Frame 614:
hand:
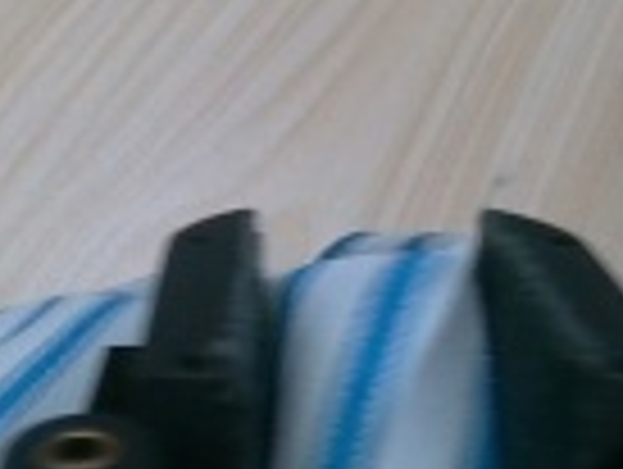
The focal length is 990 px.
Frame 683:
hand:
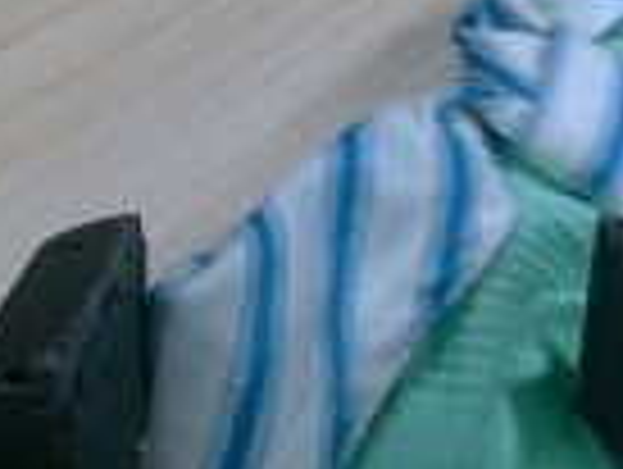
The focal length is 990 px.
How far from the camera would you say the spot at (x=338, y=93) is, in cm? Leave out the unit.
19.5
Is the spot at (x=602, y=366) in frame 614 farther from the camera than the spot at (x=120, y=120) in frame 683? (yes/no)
No
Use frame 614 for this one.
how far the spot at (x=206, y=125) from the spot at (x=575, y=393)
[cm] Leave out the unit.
17.2
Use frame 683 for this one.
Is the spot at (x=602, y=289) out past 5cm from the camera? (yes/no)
Yes
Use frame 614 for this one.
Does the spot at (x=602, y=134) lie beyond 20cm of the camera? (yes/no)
Yes
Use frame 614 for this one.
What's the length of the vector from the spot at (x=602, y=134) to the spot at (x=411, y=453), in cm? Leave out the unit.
18.4
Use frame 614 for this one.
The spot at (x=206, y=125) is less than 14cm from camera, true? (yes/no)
No
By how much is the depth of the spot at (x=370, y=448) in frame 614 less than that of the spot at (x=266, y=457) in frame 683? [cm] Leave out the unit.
2.2
